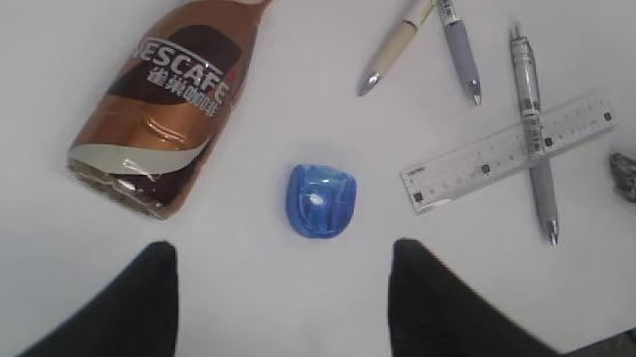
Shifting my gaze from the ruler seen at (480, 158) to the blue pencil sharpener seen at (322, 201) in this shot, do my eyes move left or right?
Left
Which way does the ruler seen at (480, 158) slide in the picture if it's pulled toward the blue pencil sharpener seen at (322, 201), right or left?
Left
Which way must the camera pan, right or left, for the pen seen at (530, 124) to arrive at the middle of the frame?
Right
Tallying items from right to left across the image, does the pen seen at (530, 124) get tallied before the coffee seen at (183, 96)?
Yes
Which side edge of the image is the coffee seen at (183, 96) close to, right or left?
Left
